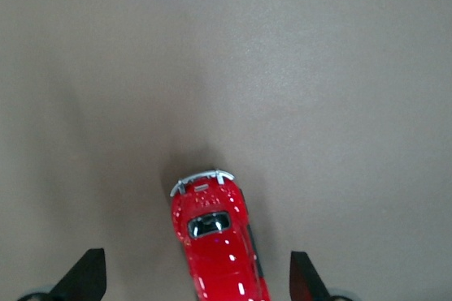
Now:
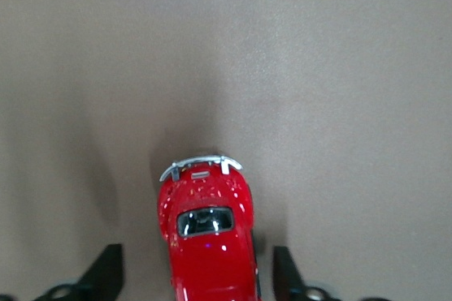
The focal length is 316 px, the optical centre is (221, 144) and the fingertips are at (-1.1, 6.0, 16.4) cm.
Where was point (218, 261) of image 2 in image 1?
[223, 253]
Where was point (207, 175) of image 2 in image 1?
[207, 187]
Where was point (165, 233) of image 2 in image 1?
[179, 235]
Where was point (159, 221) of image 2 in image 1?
[174, 226]
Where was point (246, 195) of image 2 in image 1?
[240, 199]
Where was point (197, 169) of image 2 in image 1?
[198, 183]
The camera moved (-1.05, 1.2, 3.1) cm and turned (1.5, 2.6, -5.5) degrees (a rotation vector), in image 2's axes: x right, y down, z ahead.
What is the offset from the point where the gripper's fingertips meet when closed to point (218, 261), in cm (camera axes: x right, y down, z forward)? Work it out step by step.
In image 1: (223, 253)
Lens distortion: small
Corrected for the turn = (223, 253) rotated by (-1.5, -2.6, 5.5) degrees = (198, 261)
Parallax in x = 198 − 218 = -20 px
Pixels from centre = 198 − 221 = -23 px
Depth = (focal length × move right − pixels from centre × move ahead) / parallax = (316 × (-1.05) − (-23) × 3.1) / (-20) = (-331.8 − (-71.3)) / (-20) = -260.5 / (-20) = 13.0 cm
Right of the camera = (x − centre x) × depth / focal length = (218 − 221) × 13.0 / 316 = -0.1 cm
Down from the camera = (y − centre y) × depth / focal length = (261 − 144) × 13.0 / 316 = 4.8 cm
From the fingertips = (right, down, depth) − fingertips = (-0.1, 4.8, 13.0) − (-1.1, 6.0, 16.4) = (1.0, -1.2, -3.4) cm
Between the fingers? maybe
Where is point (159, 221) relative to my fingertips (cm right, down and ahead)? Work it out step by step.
In image 1: (174, 226)
Lens distortion: small
Corrected for the turn = (174, 226) rotated by (-1.5, -2.6, 5.5) degrees = (151, 230)
Parallax in y = 230 − 221 = 9 px, too small to triangulate
Estimated depth ≈ 14.7 cm
Right of the camera = (x − centre x) × depth / focal length = (159 − 221) × 14.7 / 316 = -2.9 cm
Down from the camera = (y − centre y) × depth / focal length = (221 − 144) × 14.7 / 316 = 3.6 cm
From the fingertips = (right, down, depth) − fingertips = (-2.9, 3.6, 14.7) − (-1.1, 6.0, 16.4) = (-1.8, -2.4, -1.7) cm
Between the fingers? no
